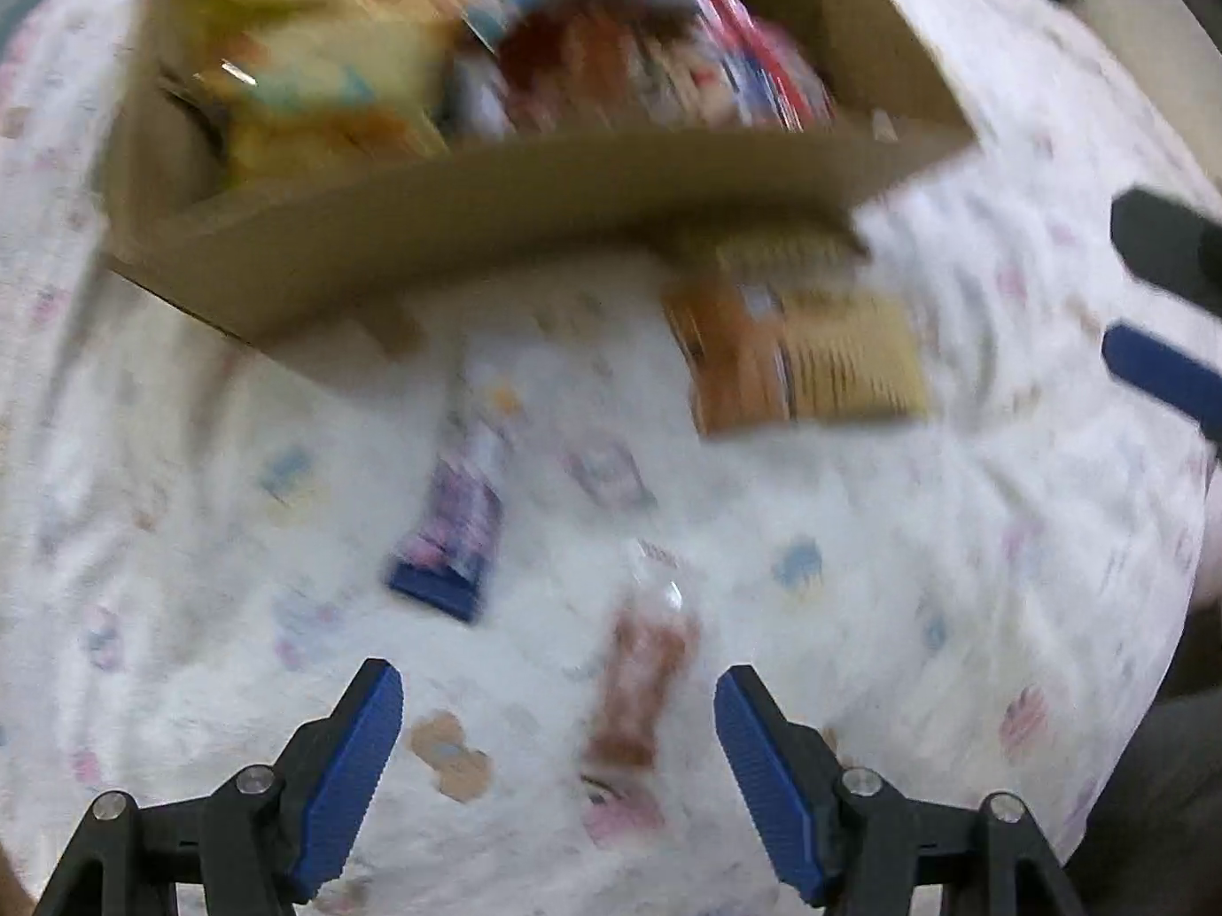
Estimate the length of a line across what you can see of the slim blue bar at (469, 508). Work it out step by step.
Actual span ≈ 5.5 cm
Opposite edges: (428, 605), (500, 437)
Span in the image = √((500 - 428)² + (605 - 437)²) = 183 px
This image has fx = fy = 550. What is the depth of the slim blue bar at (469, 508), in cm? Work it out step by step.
Depth = focal length × actual span / span in the image = 550 × 5.5 / 183 = 16.5 cm
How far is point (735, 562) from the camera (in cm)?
15.9
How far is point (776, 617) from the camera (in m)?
0.156
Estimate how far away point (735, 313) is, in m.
0.167
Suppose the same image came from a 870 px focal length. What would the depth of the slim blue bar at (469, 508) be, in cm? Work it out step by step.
Depth = focal length × actual span / span in the image = 870 × 5.5 / 183 = 26.1 cm
